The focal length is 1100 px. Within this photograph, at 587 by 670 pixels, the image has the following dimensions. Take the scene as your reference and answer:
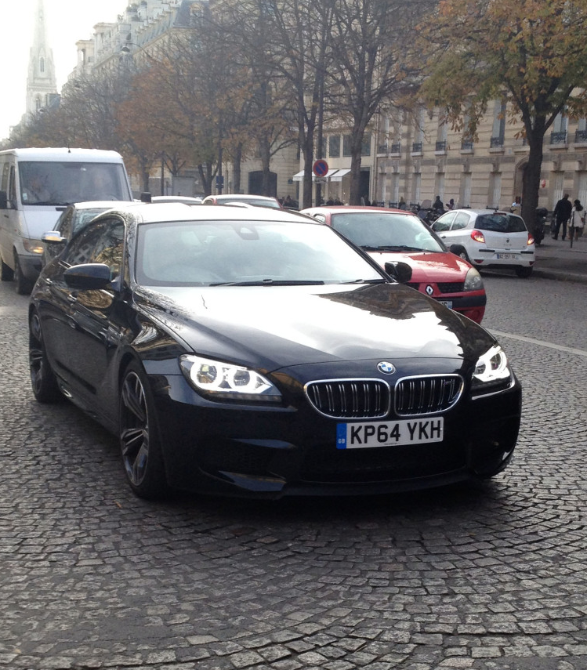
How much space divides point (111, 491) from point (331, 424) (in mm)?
1440

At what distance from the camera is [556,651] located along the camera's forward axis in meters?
3.62

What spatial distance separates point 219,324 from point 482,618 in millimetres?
2119

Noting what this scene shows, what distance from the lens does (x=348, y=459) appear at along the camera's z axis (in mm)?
4928

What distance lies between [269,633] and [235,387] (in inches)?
57.3

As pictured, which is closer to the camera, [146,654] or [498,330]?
[146,654]

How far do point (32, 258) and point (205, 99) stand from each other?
42.7 m

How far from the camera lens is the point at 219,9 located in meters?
52.9

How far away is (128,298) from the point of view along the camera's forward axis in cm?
616

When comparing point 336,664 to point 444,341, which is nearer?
point 336,664

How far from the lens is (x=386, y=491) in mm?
5051

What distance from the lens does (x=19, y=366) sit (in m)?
10.0

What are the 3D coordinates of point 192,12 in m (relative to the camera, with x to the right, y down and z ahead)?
(-4.90, -15.70, 54.46)

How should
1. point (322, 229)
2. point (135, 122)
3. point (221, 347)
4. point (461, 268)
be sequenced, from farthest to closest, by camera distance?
point (135, 122) → point (461, 268) → point (322, 229) → point (221, 347)

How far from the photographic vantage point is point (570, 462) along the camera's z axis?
20.9 feet

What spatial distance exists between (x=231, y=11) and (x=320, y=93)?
627cm

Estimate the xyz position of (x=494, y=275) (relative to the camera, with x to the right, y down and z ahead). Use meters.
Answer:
(4.77, -1.42, 26.05)

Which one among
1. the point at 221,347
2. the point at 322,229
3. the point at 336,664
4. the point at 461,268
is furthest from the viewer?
the point at 461,268

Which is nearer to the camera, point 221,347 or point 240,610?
point 240,610

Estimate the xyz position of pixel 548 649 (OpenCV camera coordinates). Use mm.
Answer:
(854, 1054, 3642)

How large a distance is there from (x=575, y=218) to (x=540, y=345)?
1189 inches

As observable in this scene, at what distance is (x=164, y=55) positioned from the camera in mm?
66224

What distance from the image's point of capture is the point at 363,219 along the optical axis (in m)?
14.0
